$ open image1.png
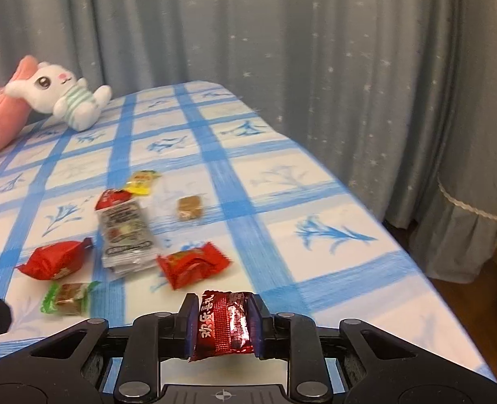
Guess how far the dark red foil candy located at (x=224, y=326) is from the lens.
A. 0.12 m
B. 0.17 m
A
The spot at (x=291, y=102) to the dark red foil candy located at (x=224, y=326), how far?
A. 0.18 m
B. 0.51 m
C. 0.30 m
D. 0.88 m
D
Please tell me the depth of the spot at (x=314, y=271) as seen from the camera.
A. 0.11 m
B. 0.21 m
B
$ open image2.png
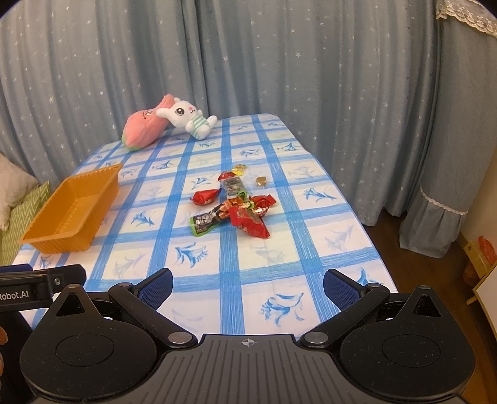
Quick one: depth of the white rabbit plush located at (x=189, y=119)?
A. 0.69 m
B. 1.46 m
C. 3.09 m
A
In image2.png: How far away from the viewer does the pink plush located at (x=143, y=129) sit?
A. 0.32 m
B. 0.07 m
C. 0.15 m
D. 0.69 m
D
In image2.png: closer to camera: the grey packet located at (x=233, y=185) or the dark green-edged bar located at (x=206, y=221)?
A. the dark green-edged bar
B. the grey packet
A
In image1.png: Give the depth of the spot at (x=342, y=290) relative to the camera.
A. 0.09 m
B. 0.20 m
B
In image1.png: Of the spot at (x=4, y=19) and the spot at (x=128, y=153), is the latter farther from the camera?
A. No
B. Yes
A
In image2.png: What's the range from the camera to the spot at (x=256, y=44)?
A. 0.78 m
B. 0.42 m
A
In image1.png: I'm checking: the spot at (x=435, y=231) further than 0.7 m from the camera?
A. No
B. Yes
B
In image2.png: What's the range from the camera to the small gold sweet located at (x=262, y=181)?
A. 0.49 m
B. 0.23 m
A
